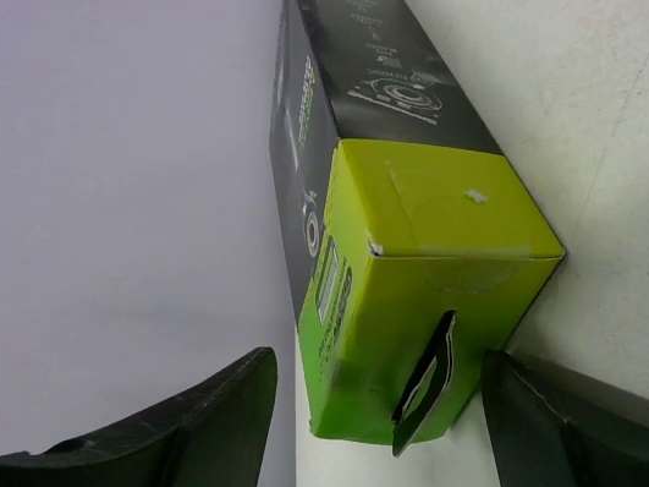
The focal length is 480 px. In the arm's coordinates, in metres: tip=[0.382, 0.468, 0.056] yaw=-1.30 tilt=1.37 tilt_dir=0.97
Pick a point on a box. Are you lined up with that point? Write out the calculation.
Box: at (422, 250)
Where the gripper would land if it went straight down: (370, 352)
Gap right in the picture ≈ 0.035 m
Gap up in the picture ≈ 0.030 m
Picture right, in the arm's axes = (cos(yaw), sin(yaw)) = (cos(-1.30), sin(-1.30)) = (0.267, -0.964)
Picture up, in the arm's axes = (-sin(yaw), cos(yaw)) = (0.964, 0.267)
Move = gap right × picture right + gap up × picture up = 0.035 × (0.267, -0.964) + 0.030 × (0.964, 0.267) = (0.038, -0.026) m
New position = tip + move = (0.382, 0.468) + (0.038, -0.026) = (0.420, 0.442) m
Distance to move = √(0.038² + (-0.026)²) = 0.046 m
Lined up (within 0.02 m)? 0.046 ≥ 0.02, so no
